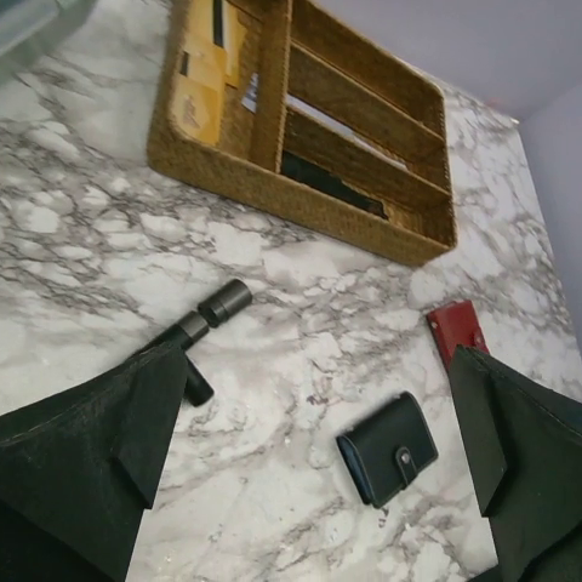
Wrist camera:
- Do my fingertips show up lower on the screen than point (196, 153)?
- Yes
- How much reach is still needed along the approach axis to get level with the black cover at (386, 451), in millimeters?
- Roughly 100 mm
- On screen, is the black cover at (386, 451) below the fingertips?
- Yes
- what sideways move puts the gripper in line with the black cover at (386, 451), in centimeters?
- Right: 5.4 cm
